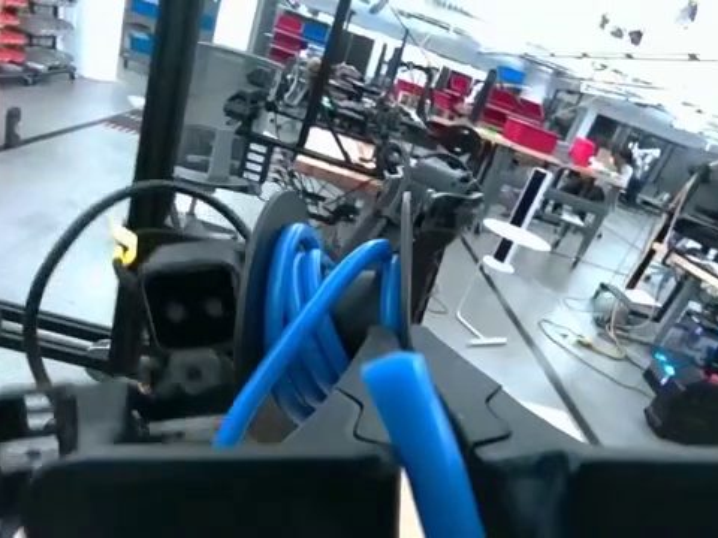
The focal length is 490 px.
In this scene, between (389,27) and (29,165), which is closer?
(29,165)

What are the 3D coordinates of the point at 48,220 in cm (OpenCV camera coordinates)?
(-163.4, -25.6, 249.4)

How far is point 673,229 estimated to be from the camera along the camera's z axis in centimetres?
354.5

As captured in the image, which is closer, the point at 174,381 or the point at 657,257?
the point at 174,381

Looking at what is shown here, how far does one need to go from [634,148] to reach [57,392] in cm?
547.3

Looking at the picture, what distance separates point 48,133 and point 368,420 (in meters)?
4.436

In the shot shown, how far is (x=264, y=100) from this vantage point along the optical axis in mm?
2062

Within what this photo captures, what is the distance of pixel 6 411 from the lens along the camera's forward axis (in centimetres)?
20.8

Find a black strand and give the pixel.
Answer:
(35, 299)

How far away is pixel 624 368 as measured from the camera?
3122 millimetres

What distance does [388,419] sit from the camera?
0.063 metres

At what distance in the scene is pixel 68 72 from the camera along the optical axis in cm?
487.2

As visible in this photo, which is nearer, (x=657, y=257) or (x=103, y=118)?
(x=657, y=257)

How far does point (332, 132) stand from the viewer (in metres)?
2.323

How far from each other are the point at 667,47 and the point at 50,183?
5.161 metres

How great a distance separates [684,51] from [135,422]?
17.889ft

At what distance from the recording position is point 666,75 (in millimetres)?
4518

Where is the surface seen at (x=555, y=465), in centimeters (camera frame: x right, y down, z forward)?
(1.7, 1.7, 4.1)
